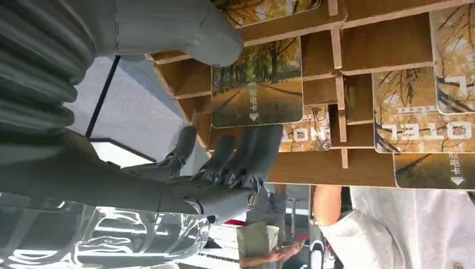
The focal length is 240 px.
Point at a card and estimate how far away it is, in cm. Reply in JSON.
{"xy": [256, 86], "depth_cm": 13.2}
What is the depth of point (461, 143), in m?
0.113
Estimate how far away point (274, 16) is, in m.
0.115
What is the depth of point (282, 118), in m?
0.126
